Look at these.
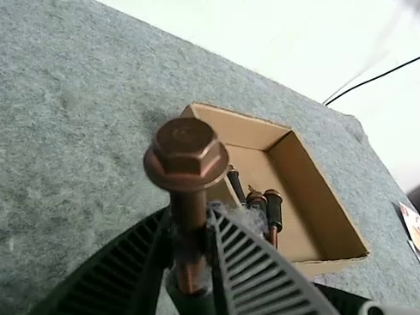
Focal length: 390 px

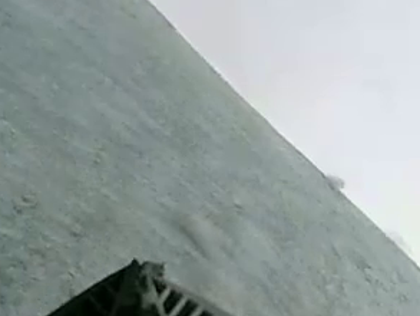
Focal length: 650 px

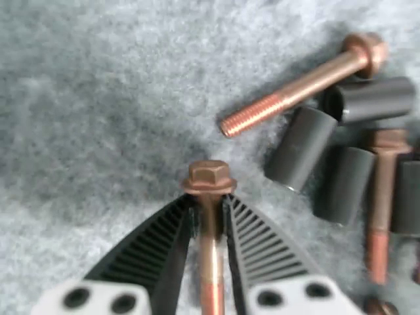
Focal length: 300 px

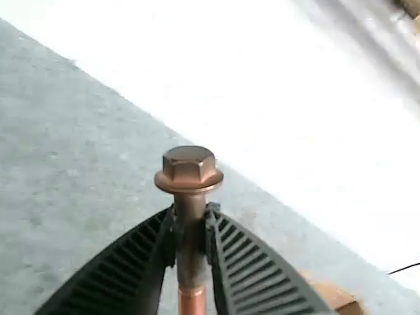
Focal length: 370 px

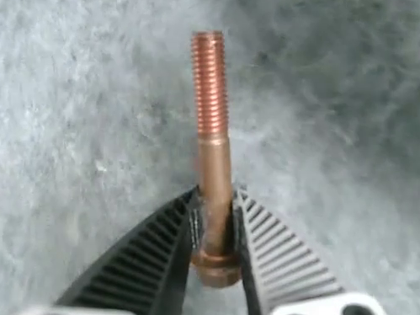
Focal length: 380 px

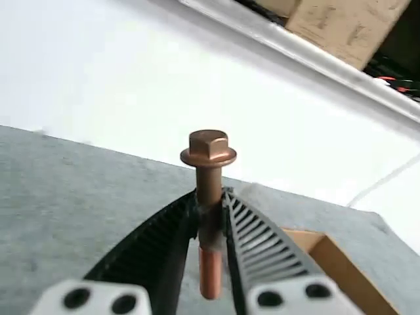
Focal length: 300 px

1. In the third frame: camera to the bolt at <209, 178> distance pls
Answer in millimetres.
112
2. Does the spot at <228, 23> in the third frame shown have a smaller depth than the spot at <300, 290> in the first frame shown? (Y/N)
N.
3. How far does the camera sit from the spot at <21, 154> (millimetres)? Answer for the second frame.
280
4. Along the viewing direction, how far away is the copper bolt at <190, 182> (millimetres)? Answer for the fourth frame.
118
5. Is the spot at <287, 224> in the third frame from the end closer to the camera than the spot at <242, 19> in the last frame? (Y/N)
N.
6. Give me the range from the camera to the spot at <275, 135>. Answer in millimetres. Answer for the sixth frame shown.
532
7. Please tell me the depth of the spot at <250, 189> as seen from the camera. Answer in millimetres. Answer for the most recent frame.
542
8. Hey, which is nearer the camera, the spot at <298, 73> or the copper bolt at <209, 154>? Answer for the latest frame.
copper bolt at <209, 154>
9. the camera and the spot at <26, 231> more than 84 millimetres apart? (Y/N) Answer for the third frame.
Y.
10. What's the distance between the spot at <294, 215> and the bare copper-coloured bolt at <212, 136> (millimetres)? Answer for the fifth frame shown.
79
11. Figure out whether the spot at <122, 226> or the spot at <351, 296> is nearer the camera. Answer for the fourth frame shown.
spot at <122, 226>
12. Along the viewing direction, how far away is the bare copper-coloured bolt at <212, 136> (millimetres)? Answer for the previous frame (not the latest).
123
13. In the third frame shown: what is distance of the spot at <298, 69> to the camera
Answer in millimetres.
128
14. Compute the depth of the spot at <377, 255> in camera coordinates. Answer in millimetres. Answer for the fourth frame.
669
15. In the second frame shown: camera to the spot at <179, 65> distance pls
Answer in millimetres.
423
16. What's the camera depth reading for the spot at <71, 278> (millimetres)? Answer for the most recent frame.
238
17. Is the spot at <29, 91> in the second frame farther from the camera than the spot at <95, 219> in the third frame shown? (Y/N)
Y.
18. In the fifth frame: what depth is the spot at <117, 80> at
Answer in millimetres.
210
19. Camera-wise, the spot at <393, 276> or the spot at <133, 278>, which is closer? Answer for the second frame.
spot at <133, 278>
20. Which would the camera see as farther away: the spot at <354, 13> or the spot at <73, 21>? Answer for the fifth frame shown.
spot at <73, 21>
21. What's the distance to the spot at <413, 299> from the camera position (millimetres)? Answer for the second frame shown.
411
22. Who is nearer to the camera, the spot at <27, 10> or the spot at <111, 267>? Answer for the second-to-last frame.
spot at <111, 267>
